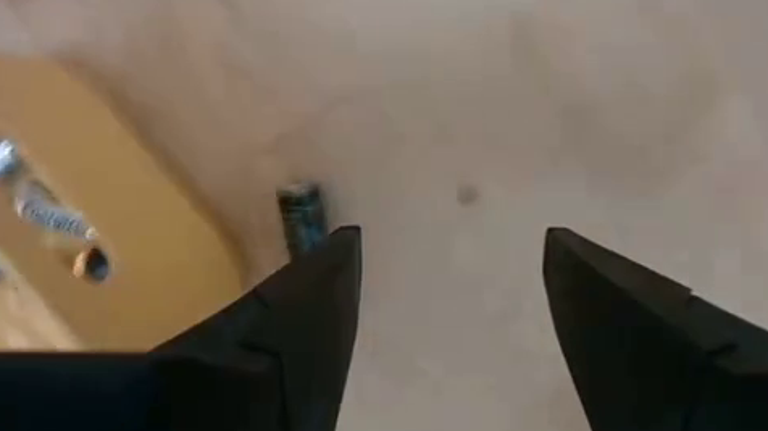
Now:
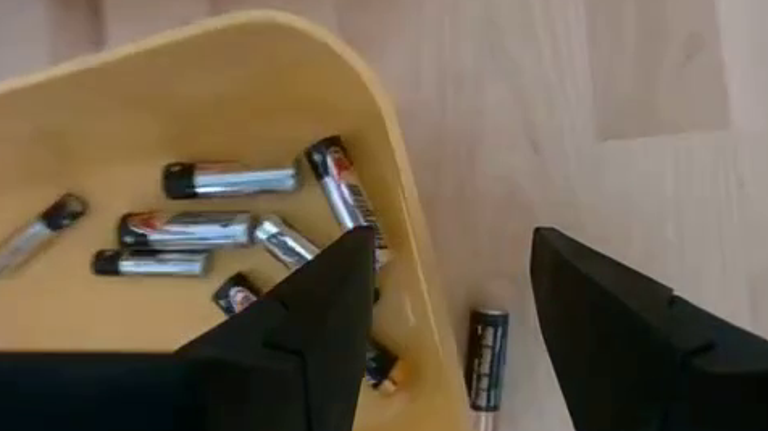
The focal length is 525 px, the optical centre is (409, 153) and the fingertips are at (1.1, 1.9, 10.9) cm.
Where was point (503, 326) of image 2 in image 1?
[312, 201]
